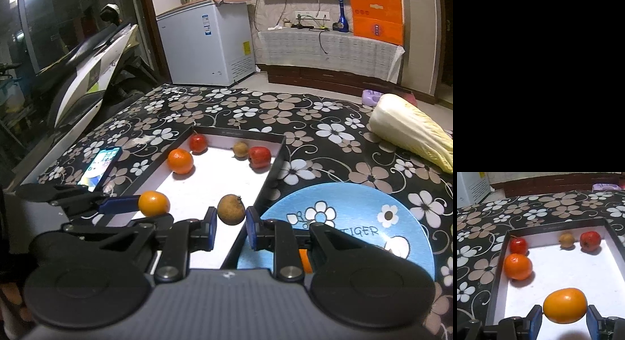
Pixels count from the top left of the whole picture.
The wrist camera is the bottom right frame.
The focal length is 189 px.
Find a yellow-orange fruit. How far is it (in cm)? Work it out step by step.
Location: (565, 305)
Endpoints: (561, 289), (568, 323)
Span in the image = √((568 − 561)² + (323 − 289)²) = 35 px
Actual span ≈ 2.8 cm
Depth = focal length × actual span / span in the image = 189 × 2.8 / 35 = 15.1 cm
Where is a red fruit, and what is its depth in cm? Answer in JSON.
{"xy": [519, 245], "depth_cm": 30.4}
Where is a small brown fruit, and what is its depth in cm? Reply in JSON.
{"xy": [566, 239], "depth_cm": 31.2}
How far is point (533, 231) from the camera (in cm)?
31.8
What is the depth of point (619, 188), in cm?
158.4
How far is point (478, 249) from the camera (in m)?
0.35
